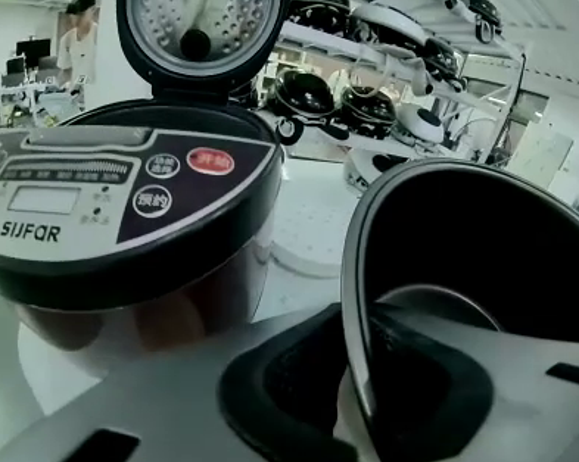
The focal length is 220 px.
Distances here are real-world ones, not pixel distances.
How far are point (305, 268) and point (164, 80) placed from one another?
1.220 feet

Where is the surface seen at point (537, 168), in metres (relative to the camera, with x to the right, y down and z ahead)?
(4.413, -1.008, 2.369)

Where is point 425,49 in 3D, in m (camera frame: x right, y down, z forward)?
(0.659, -0.943, 0.774)

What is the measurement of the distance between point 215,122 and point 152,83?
0.460ft

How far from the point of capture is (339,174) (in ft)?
5.295

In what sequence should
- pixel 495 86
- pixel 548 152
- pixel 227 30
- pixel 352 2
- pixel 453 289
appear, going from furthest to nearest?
1. pixel 495 86
2. pixel 548 152
3. pixel 352 2
4. pixel 227 30
5. pixel 453 289

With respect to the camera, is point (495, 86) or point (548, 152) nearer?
point (548, 152)

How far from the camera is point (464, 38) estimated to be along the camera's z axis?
885 millimetres

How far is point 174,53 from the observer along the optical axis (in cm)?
28.0

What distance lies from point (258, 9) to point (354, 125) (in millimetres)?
980

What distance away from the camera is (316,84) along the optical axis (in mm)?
982

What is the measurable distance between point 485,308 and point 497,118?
70.01 inches

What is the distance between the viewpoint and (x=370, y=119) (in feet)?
3.365

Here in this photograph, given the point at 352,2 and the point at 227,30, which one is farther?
the point at 352,2

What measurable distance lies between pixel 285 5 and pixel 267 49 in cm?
7.4

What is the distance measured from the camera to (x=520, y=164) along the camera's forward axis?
2718mm

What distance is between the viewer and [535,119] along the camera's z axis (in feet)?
8.005

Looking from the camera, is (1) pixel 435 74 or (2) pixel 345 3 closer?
(2) pixel 345 3

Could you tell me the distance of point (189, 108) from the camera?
1.010 ft

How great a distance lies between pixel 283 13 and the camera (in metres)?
0.249

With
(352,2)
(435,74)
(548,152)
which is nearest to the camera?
(435,74)

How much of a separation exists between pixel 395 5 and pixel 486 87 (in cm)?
544.5

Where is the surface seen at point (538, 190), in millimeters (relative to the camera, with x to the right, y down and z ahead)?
(186, -25, 101)
